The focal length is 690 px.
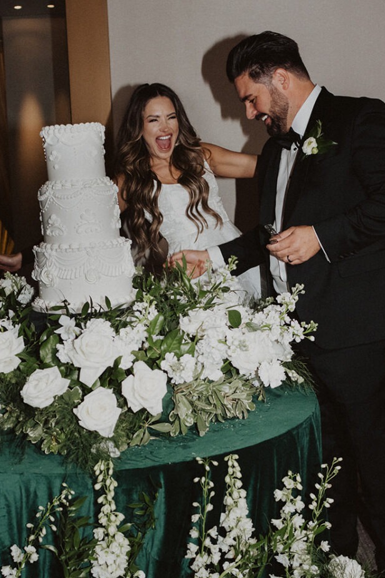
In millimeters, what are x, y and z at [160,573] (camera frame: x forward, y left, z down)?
(1862, 88, 772)

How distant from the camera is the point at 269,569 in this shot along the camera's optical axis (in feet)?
6.63

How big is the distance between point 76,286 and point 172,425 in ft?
2.13

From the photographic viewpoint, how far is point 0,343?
179 cm

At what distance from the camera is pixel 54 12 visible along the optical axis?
4814 mm

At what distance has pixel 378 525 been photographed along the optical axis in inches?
101

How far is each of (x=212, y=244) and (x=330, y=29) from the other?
2081 millimetres

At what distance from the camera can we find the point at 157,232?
12.1 feet

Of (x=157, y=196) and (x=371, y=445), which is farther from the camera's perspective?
(x=157, y=196)

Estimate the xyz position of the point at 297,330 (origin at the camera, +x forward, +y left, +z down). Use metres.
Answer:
(2.03, -0.30, 0.12)

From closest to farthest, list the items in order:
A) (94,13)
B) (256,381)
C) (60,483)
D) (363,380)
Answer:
(60,483)
(256,381)
(363,380)
(94,13)

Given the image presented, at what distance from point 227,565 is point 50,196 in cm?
130

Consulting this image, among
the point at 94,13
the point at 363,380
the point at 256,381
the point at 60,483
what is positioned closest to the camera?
the point at 60,483

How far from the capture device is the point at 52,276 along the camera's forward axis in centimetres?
232

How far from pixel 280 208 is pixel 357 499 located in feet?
4.91

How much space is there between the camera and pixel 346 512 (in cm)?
281

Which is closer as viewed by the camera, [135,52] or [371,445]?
[371,445]

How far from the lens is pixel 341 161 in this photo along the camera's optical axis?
2.46 m

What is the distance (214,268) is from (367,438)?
897 mm

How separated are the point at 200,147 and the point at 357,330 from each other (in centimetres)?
172

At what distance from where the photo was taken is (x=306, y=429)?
2.07m

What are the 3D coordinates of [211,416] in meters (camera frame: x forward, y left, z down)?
(1.95, -0.05, 0.36)

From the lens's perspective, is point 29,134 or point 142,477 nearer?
point 142,477
